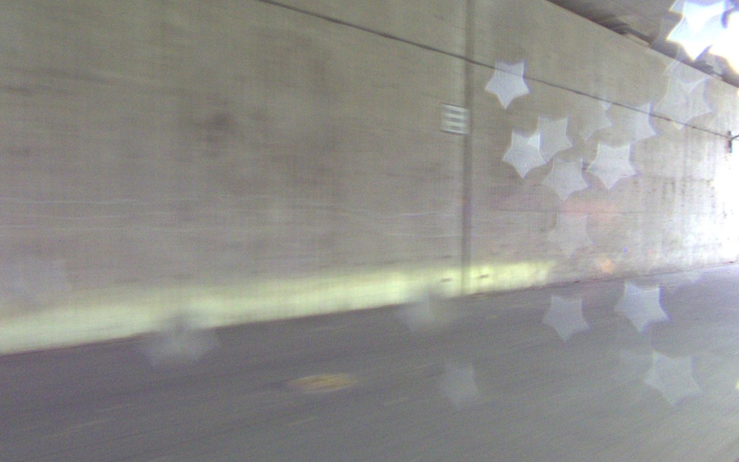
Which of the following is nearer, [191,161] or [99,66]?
[99,66]

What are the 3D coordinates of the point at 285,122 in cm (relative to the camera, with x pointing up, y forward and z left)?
(128, 686, 103)

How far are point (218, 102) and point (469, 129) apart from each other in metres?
4.37

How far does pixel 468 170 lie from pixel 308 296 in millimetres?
3602

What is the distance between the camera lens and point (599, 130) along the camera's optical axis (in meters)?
12.0

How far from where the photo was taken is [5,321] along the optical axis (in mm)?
4961

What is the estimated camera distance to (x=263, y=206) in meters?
6.68

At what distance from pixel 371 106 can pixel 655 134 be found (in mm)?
9350

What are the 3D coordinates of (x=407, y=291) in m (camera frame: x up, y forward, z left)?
(-0.85, 8.35, -0.55)

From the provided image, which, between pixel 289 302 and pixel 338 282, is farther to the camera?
pixel 338 282

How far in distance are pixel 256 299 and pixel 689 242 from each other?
13458mm

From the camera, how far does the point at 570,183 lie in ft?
37.2

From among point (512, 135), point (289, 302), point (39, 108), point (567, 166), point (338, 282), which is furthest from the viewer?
point (567, 166)

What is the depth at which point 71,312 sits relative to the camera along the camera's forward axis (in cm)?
536

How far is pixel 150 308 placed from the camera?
230 inches

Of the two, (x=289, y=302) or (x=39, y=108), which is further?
(x=289, y=302)

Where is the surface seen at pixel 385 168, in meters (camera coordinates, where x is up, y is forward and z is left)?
(0.85, 7.96, -0.21)

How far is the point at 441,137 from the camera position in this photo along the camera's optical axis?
8.75 m

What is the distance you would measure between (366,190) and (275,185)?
146 cm

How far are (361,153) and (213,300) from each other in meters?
2.77

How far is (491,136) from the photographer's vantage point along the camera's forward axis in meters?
9.55

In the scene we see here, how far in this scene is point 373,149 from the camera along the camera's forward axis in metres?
7.82

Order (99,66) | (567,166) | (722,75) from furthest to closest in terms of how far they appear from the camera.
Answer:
(722,75) > (567,166) > (99,66)
